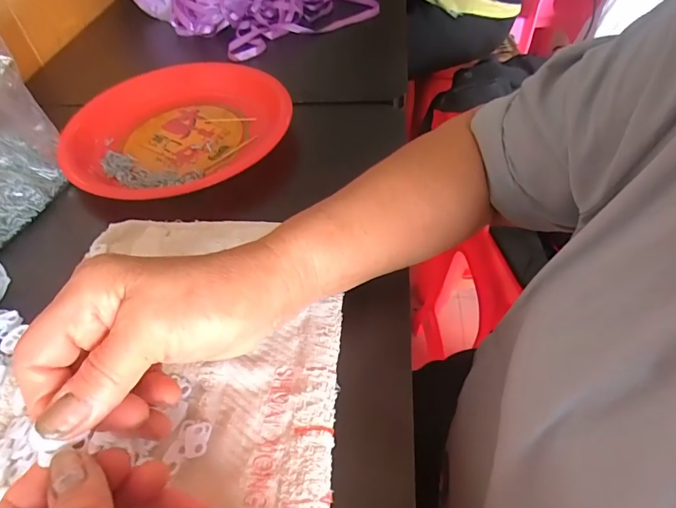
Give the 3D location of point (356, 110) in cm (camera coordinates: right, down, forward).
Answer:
(2.0, -15.8, 49.5)

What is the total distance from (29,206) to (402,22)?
33.66 inches

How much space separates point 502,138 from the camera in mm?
304

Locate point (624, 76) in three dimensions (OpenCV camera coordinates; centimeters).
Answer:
(14.8, -9.2, 23.1)

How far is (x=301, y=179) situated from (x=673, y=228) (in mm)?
431

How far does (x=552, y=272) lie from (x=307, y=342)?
0.158 metres

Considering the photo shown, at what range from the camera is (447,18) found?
101.3 cm

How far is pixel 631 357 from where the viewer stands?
0.194 meters

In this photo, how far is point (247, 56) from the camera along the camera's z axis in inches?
22.88

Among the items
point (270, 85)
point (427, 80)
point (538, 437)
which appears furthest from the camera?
point (427, 80)

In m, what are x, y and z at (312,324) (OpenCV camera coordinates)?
(-0.017, 0.047, 0.300)

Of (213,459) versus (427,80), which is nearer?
(213,459)

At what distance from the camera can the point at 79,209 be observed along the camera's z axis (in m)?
0.428

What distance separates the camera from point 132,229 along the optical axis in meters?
0.375

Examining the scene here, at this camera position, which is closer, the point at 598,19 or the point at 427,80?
the point at 427,80

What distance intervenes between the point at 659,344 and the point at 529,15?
1.686 metres

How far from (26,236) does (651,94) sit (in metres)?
0.471

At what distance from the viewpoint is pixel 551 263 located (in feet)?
0.895

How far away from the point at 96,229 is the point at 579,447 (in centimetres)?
41.1

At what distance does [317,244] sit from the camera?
245mm

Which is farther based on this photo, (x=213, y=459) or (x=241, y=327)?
(x=213, y=459)

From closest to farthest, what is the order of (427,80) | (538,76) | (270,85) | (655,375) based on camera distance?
(655,375), (538,76), (270,85), (427,80)

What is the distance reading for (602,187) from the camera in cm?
24.9
